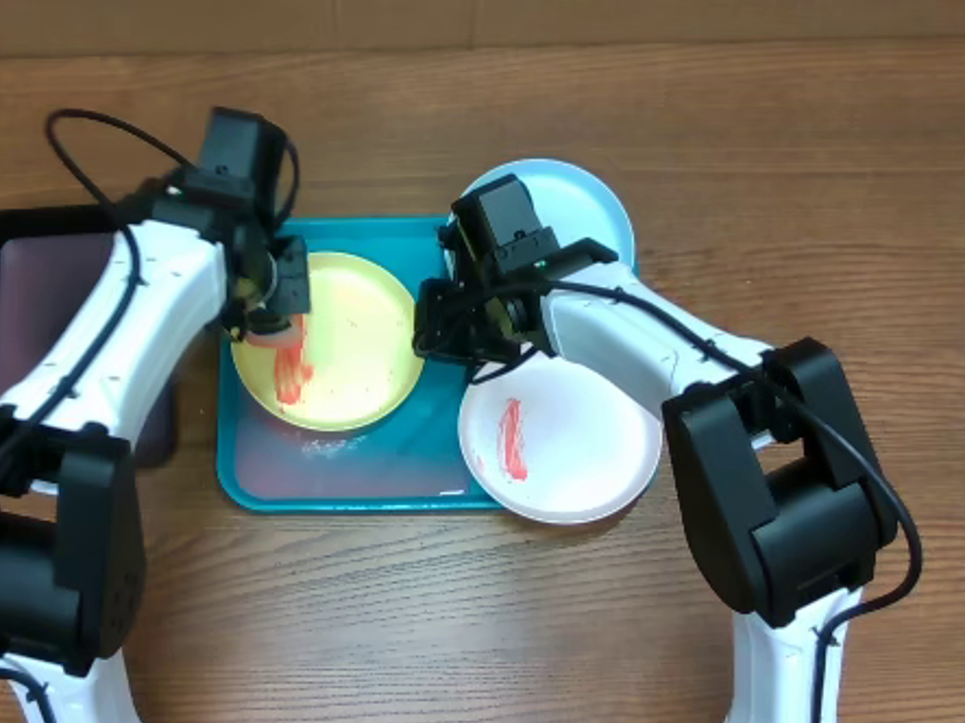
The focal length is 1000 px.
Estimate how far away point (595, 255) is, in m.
0.70
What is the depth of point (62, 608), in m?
0.48
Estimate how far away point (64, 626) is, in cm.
48.7
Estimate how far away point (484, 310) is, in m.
0.81
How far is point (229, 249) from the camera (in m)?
0.62
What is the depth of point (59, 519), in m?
0.47
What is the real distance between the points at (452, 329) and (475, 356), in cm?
3.3
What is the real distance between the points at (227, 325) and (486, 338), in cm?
21.4
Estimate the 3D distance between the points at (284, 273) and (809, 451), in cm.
42.1
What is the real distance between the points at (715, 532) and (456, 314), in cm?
36.9
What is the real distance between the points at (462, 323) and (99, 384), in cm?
40.3
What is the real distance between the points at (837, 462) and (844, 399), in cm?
3.3
